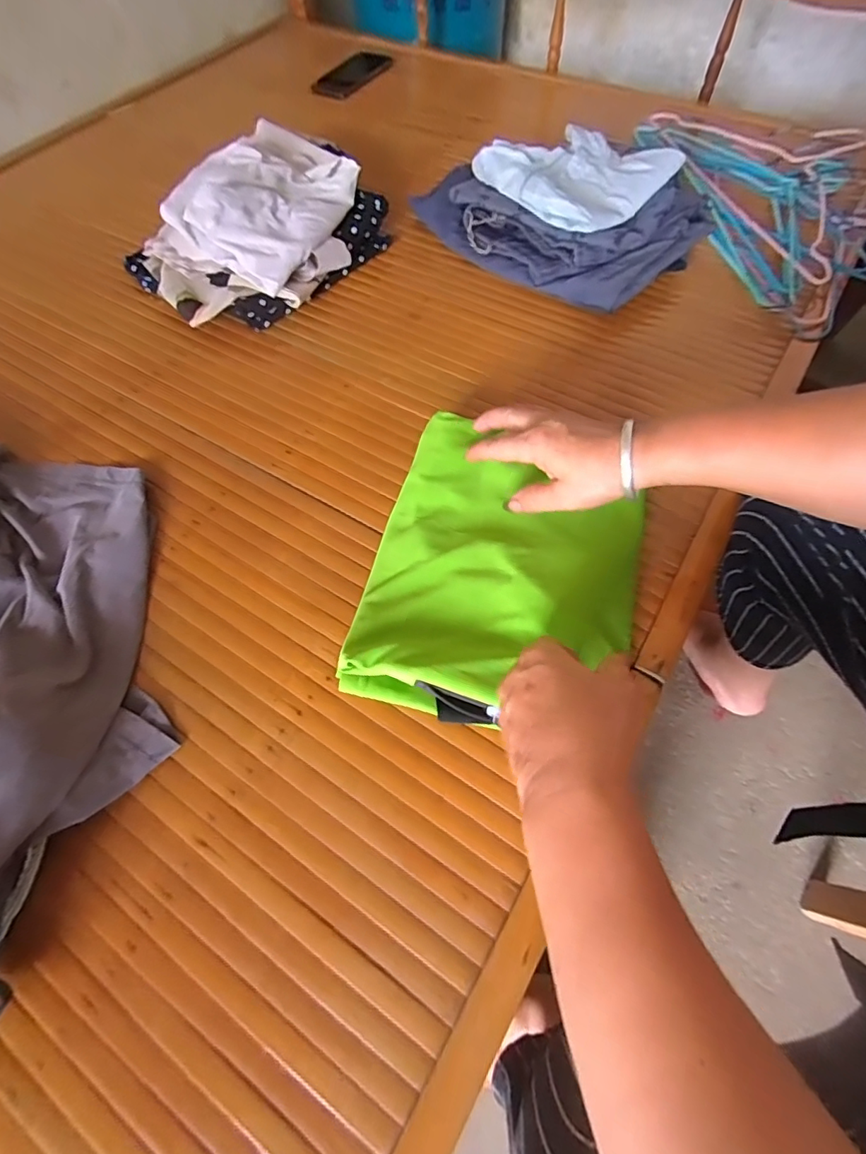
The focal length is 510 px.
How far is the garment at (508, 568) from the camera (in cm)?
39.7
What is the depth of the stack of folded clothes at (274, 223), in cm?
58.9
